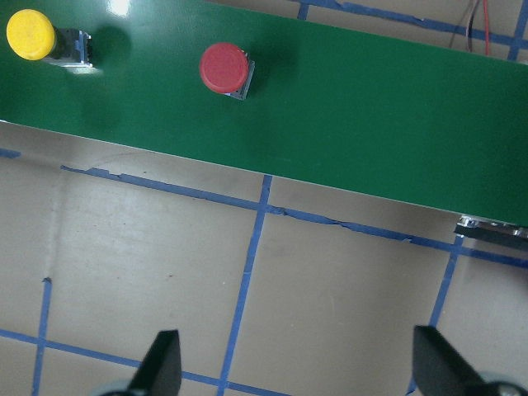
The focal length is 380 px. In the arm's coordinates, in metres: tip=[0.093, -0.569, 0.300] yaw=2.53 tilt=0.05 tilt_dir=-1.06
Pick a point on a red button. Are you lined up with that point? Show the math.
Red button: at (223, 68)
Spot straight below the gripper: (287, 223)
Offset right in the picture ~ -0.051 m
Offset up in the picture ~ 0.149 m
Picture right, in the arm's axes = (cos(yaw), sin(yaw)) = (cos(2.53), sin(2.53)) = (-0.819, 0.574)
Picture up, in the arm's axes = (-sin(yaw), cos(yaw)) = (-0.574, -0.819)
Move = offset right * picture right + offset up * picture up = -0.051 * (-0.819, 0.574) + 0.149 * (-0.574, -0.819) = (-0.044, -0.151) m
Goal = tip + move = (0.093, -0.569) + (-0.044, -0.151) = (0.049, -0.720) m
Distance to move = sqrt((-0.044)**2 + (-0.151)**2) = 0.157 m
Lined up (within 0.02 m)? 0.157 >= 0.02, so no
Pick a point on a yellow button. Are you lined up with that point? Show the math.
Yellow button: at (31, 34)
Spot straight below the gripper: (287, 223)
Offset right in the picture ~ -0.205 m
Offset up in the picture ~ 0.180 m
Picture right, in the arm's axes = (cos(yaw), sin(yaw)) = (cos(2.53), sin(2.53)) = (-0.819, 0.574)
Picture up, in the arm's axes = (-sin(yaw), cos(yaw)) = (-0.574, -0.819)
Move = offset right * picture right + offset up * picture up = -0.205 * (-0.819, 0.574) + 0.180 * (-0.574, -0.819) = (0.065, -0.265) m
Goal = tip + move = (0.093, -0.569) + (0.065, -0.265) = (0.158, -0.834) m
Distance to move = sqrt(0.065**2 + (-0.265)**2) = 0.273 m
Lined up (within 0.02 m)? 0.273 >= 0.02, so no
